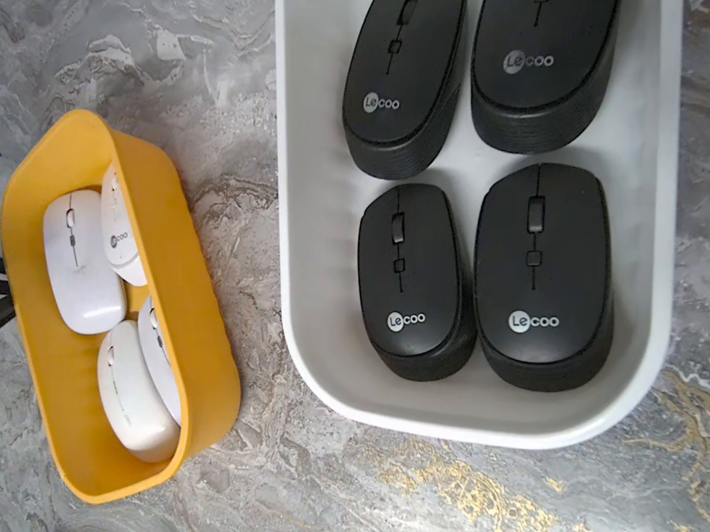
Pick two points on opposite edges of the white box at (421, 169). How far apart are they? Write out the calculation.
Actual size ≈ 16.8 cm
Endpoints: (278, 169), (676, 169)
Apparent size = 676 - 278 = 398 px
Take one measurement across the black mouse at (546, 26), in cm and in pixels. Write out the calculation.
Actual size ≈ 5.8 cm
Endpoints: (480, 17), (615, 37)
Apparent size = sqrt((615 - 480)^2 + (37 - 17)^2) = 136 px
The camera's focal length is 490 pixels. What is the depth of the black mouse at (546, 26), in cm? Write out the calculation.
Distance from the camera = focal length * actual size / apparent size = 490 * 5.8 / 136 = 20.9 cm
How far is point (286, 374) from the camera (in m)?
0.334
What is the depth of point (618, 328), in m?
0.217
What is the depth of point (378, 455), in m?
0.300
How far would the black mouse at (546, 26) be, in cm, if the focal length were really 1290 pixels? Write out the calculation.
Distance from the camera = focal length * actual size / apparent size = 1290 * 5.8 / 136 = 55.0 cm
